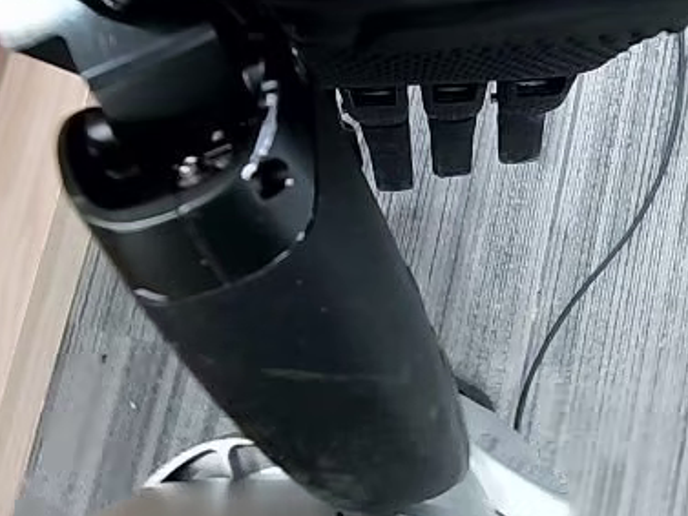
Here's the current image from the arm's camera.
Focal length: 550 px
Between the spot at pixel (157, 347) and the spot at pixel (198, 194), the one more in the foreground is the spot at pixel (198, 194).
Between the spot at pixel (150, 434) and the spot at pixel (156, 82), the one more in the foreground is the spot at pixel (156, 82).
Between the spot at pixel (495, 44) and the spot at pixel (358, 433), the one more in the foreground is the spot at pixel (495, 44).
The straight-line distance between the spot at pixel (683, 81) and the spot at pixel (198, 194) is twenty inches.
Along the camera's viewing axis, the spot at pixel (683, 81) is eighteen inches out.
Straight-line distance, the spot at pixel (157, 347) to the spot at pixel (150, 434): three inches.
